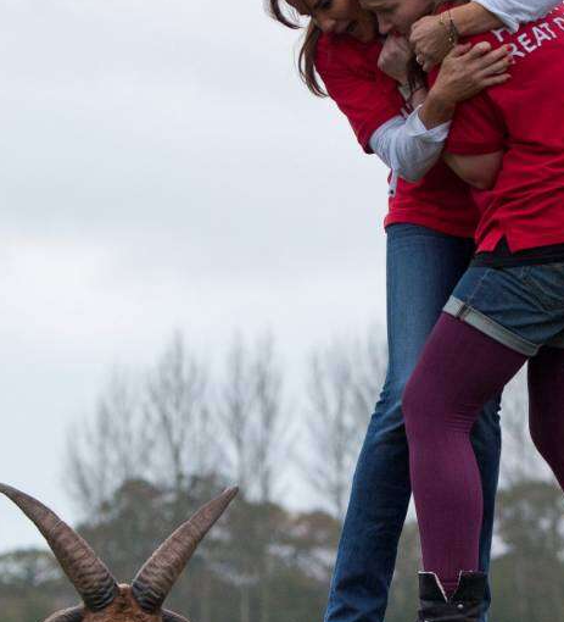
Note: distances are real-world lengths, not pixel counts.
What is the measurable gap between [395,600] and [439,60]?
48.3 metres

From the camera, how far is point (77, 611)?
6307mm

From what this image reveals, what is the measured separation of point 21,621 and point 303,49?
4755cm

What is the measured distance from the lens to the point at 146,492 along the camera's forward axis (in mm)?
57177

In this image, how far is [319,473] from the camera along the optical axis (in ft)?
200

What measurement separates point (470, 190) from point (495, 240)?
54 cm

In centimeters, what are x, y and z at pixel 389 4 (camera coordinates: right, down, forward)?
(36, -104, 593)

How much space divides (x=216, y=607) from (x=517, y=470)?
11588 mm

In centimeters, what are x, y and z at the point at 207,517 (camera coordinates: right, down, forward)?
(-28, 77, 636)

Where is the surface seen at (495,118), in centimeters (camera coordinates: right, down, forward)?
(71, -64, 585)

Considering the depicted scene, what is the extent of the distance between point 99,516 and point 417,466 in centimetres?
5171

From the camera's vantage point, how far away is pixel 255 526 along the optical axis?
5974 cm

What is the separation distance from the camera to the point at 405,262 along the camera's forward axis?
6452 mm

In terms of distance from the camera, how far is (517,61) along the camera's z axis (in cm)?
580

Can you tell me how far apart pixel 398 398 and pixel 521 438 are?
50273 millimetres

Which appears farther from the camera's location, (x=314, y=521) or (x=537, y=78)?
(x=314, y=521)

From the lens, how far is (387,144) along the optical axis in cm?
605

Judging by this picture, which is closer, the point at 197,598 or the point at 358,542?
the point at 358,542

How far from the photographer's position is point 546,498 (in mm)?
58783

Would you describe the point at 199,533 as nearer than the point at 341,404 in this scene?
Yes

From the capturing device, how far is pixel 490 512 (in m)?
6.71
